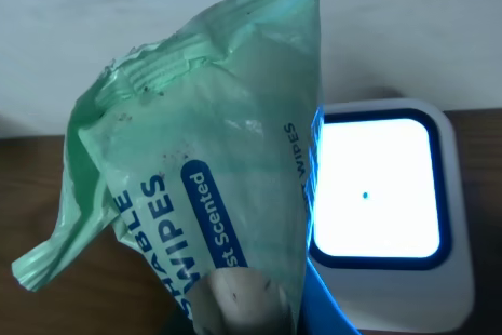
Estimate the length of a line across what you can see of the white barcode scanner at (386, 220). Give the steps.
Physical span: about 12.1 cm
Opposite edges: (374, 101), (398, 331)
Span in the image = sqrt((398 - 374)^2 + (331 - 101)^2) = 231 px
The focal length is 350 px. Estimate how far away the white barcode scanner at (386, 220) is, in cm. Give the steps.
Distance = focal length * physical span / span in the image = 350 * 12.1 / 231 = 18.3 cm
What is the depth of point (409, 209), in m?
0.175
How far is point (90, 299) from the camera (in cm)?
27.8
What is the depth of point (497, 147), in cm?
26.0
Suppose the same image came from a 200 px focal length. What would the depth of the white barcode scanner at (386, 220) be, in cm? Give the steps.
Distance = focal length * physical span / span in the image = 200 * 12.1 / 231 = 10.5 cm
